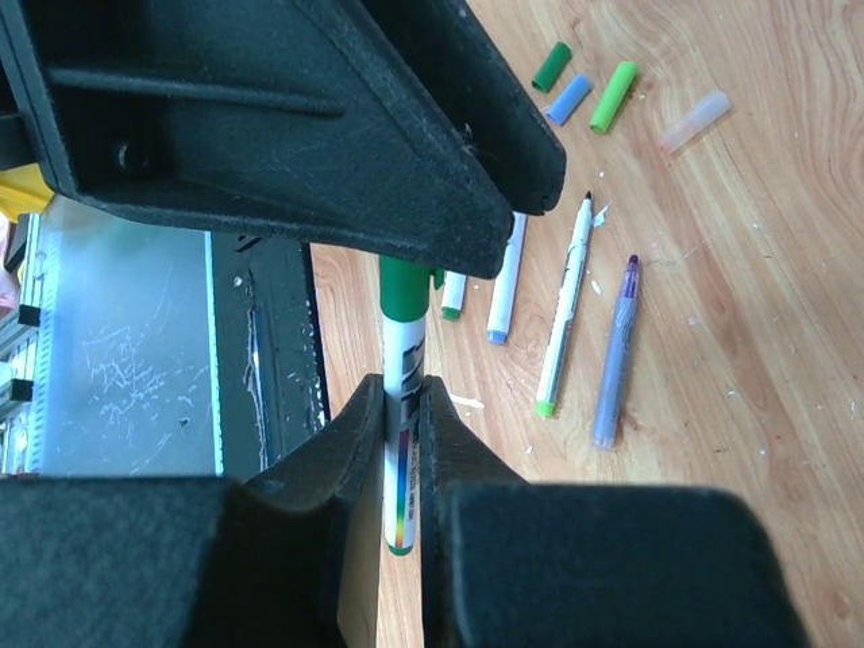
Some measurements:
**Is the gripper going to be short of the green cap near 625,73 even after moving 0.5 m in the direction it points?**
nope

**Would the hand remain short of the pink pen cap near 716,104 following a 0.43 m forward move along its axis?**
nope

**Relative to the gripper, how far over to the left or right is the pink pen cap near 716,104?**
right: 0.162 m

**how far sideways is the green cap near 625,73 from the tool tip**
right: 0.123 m

